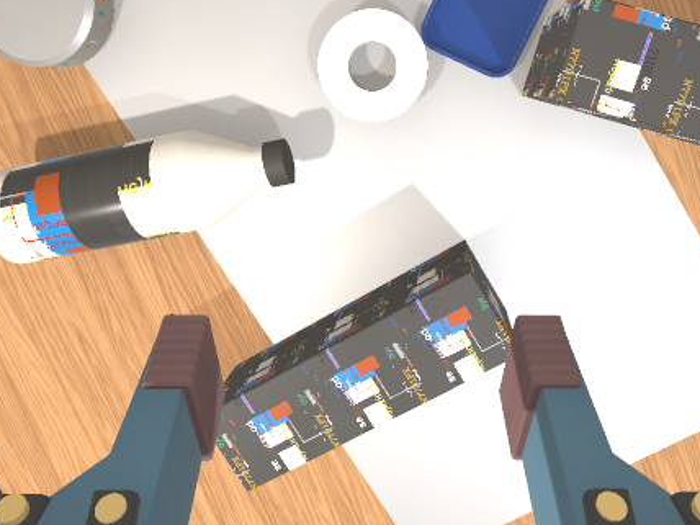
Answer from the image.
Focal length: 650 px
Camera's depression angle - 73°
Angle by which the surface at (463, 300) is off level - 0°
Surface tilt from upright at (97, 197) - 83°
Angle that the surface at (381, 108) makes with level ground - 0°
